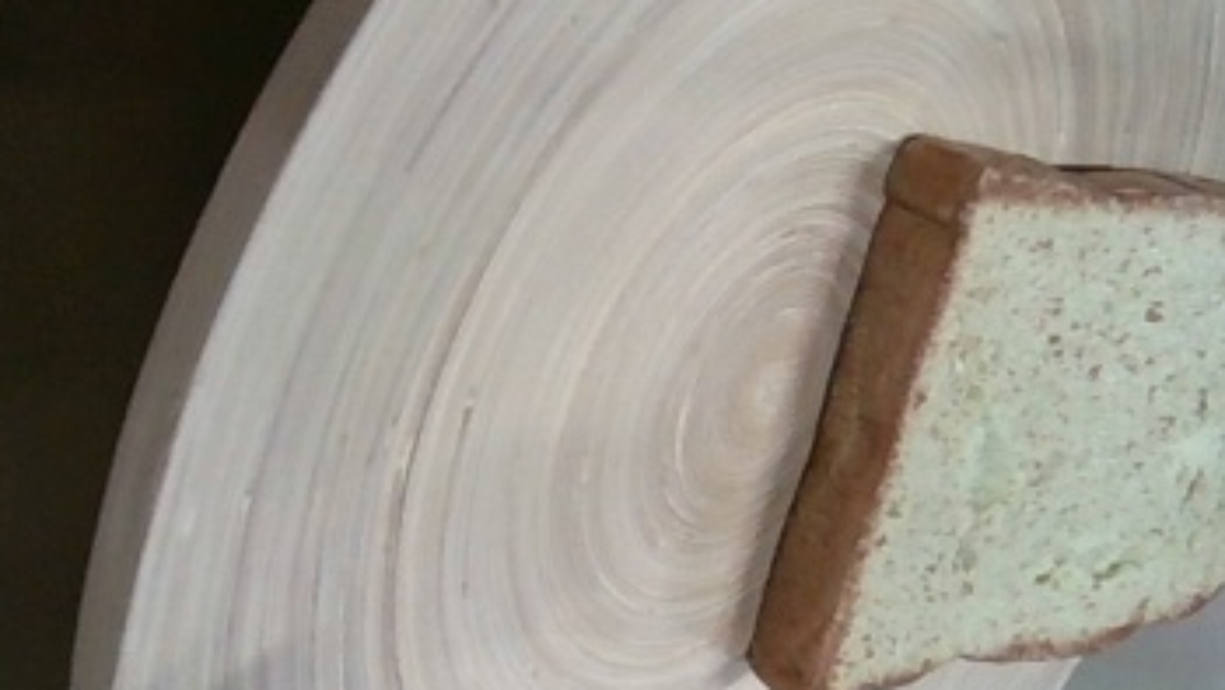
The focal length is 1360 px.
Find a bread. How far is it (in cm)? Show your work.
Pixel: (1093, 359)
Edges: (1001, 660), (1147, 174)
Span in pixels = √((1147 - 1001)² + (660 - 174)²) = 507 px
Real span ≈ 10.9 cm
Depth = focal length · real span / span in pixels = 1360 · 10.9 / 507 = 29.2 cm
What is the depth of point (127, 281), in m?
0.168
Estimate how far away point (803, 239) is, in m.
0.242
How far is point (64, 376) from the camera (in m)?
0.168
